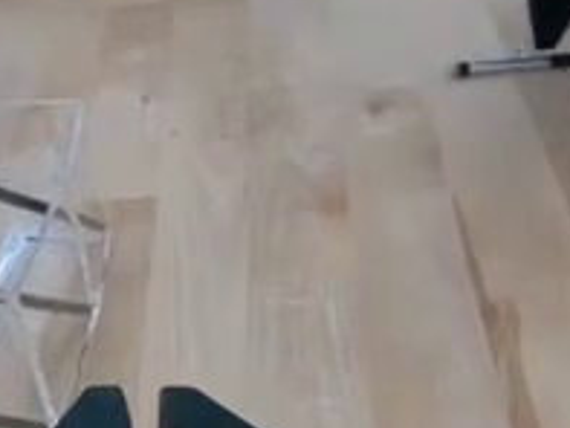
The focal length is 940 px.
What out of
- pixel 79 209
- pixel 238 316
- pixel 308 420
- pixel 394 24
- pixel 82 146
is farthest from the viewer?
pixel 394 24

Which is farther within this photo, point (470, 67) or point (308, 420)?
point (470, 67)

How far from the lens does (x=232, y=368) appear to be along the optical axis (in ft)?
1.302

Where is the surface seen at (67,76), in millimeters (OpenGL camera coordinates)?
(-138, 88, -589)

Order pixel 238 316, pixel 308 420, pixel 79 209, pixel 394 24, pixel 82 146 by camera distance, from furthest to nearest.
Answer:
pixel 394 24 → pixel 82 146 → pixel 79 209 → pixel 238 316 → pixel 308 420

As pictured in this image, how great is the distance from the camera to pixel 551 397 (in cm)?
38.2

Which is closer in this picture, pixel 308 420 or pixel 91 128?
pixel 308 420

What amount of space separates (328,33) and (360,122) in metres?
0.099

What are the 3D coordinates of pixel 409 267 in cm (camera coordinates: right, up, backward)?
(5.1, -2.4, -44.0)

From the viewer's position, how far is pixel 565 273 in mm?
433

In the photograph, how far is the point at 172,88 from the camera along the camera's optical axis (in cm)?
56.7

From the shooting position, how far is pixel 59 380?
0.394m

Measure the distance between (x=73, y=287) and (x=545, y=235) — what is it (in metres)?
0.210

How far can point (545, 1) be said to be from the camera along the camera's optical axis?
1.683ft

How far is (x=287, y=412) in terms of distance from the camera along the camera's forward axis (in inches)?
14.90

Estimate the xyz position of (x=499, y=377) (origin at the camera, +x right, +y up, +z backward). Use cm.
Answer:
(7.9, -6.3, -39.0)

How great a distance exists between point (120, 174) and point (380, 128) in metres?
0.138

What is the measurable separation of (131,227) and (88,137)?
9.0 centimetres

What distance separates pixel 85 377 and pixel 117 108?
0.686 ft

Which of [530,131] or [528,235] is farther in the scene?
[530,131]

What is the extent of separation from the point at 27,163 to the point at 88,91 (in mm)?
75

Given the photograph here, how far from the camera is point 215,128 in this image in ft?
1.744

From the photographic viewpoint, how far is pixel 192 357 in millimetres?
402
